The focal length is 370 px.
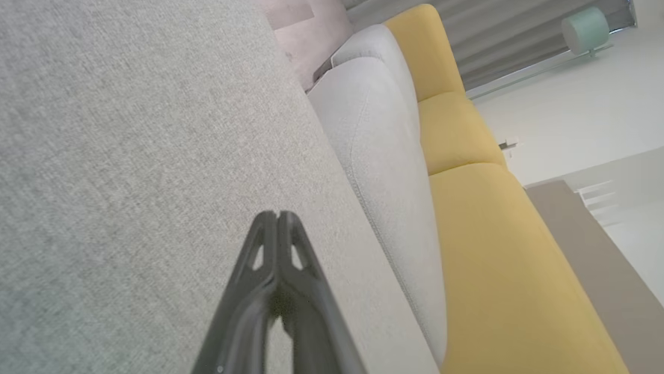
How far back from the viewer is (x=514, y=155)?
7.411 feet

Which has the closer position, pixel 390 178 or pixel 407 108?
pixel 390 178

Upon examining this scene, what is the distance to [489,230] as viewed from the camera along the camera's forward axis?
4.176 ft

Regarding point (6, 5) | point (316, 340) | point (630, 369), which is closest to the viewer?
point (316, 340)

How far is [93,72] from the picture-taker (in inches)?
5.38

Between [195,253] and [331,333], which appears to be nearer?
[331,333]

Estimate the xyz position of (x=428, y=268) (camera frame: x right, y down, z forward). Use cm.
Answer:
(20.0, 17.4, 81.3)

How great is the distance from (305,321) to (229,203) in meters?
0.131

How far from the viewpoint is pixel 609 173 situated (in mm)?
1863

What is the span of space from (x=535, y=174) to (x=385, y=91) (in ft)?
3.949

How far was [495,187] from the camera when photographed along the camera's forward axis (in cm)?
149.6

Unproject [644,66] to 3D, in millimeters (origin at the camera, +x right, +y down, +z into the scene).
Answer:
(1975, -764, 2577)

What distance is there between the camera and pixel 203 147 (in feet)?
0.609

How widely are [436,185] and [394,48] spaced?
937 mm

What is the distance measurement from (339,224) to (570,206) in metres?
1.692

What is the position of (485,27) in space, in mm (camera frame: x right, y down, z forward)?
(1314, -1383, 3400)

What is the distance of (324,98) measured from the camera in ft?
3.332

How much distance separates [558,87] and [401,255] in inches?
107.76

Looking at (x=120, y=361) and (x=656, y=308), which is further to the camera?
(x=656, y=308)

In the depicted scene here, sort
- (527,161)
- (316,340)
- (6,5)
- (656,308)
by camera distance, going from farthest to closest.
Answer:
(527,161) > (656,308) > (6,5) > (316,340)

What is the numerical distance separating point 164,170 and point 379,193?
0.550m

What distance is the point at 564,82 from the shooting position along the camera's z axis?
289.6 centimetres

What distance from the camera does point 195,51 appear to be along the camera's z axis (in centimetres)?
20.7
